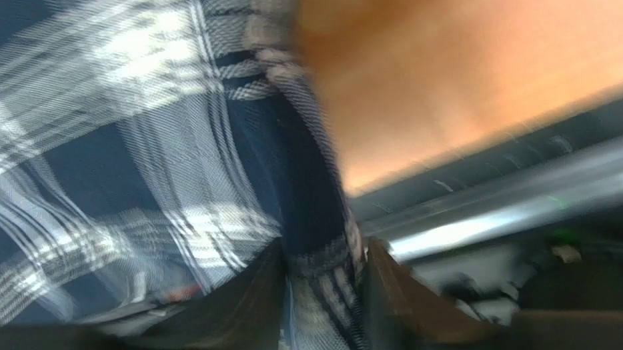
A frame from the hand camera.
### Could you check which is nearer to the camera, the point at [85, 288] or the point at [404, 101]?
point at [404, 101]

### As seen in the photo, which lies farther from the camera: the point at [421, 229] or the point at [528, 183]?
point at [421, 229]

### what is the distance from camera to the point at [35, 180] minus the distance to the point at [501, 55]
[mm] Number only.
85

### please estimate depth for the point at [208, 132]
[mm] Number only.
190

